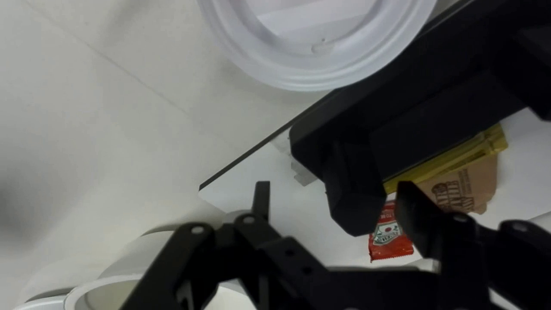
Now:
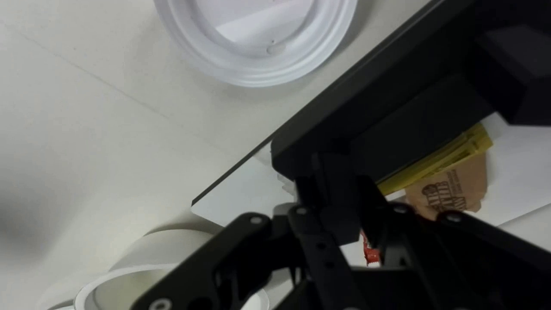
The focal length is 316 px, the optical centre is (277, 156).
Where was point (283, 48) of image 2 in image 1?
[331, 48]
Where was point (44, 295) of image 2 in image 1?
[30, 284]
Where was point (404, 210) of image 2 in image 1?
on the gripper
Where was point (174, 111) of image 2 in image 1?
[194, 107]
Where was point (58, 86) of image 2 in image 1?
[63, 66]
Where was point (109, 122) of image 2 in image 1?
[118, 112]
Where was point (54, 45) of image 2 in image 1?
[63, 18]
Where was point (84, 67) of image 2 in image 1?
[95, 48]
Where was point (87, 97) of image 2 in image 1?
[96, 81]
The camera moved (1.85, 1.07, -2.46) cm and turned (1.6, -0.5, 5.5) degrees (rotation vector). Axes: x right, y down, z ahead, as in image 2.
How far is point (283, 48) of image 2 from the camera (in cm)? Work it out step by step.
Same point in image 1: (331, 48)
Lens distortion: small
Corrected for the turn = (331, 48) rotated by (-1.6, 0.5, -5.5) degrees = (323, 53)
Disparity in x = 323 − 283 = 40 px
Pixels from centre = 323 − 277 = 46 px
Depth = (focal length × move right − pixels from centre × move ahead) ÷ disparity = (316 × 1.85 − 46 × (-2.46)) ÷ 40 = (584.6 − (-113.16)) ÷ 40 = 697.76 ÷ 40 = 17.4 cm
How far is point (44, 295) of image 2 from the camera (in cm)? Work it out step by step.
Same point in image 1: (30, 284)
Lens distortion: small
Corrected for the turn = (30, 284) rotated by (-1.6, 0.5, -5.5) degrees = (45, 317)
Disparity in y = 317 − 295 = 22 px
Pixels from centre = 317 − 156 = 161 px
Depth = (focal length × move down − pixels from centre × move ahead) ÷ disparity = (316 × 1.07 − 161 × (-2.46)) ÷ 22 = (338.12 − (-396.06)) ÷ 22 = 734.18 ÷ 22 = 33.4 cm
